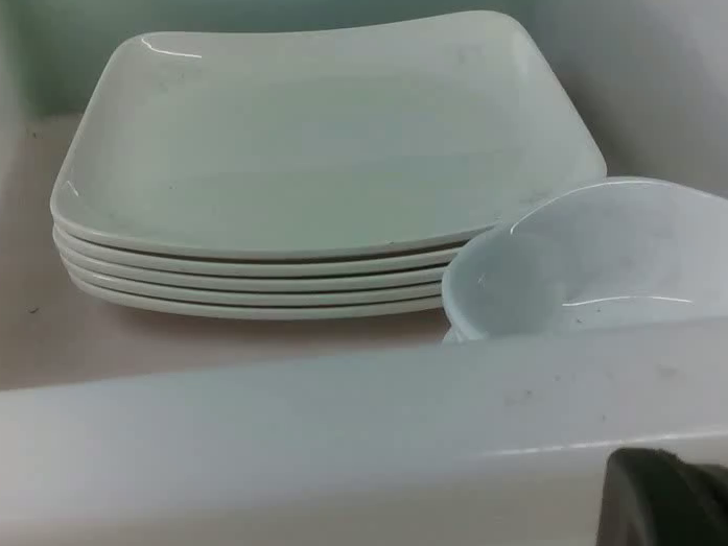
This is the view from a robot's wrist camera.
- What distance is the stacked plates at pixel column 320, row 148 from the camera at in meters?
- Estimated at 0.44 metres.
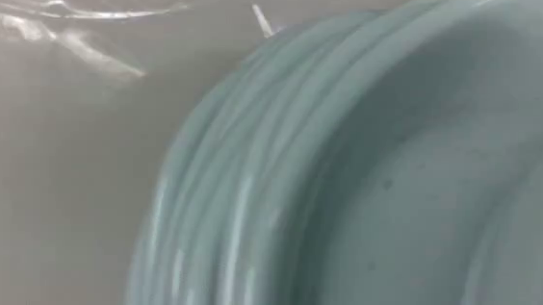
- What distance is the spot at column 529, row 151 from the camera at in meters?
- Estimated at 0.16 metres.
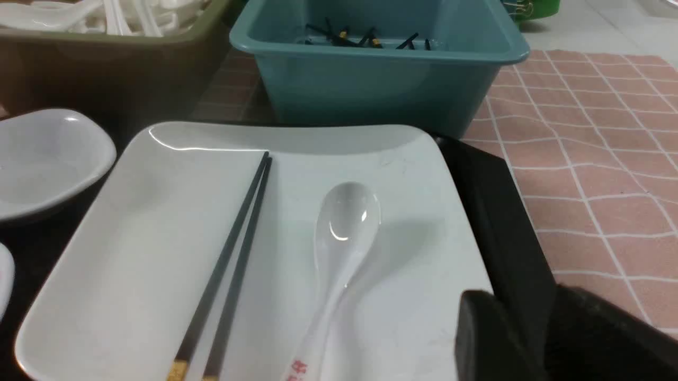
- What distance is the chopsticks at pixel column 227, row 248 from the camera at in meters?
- Estimated at 0.30 metres.
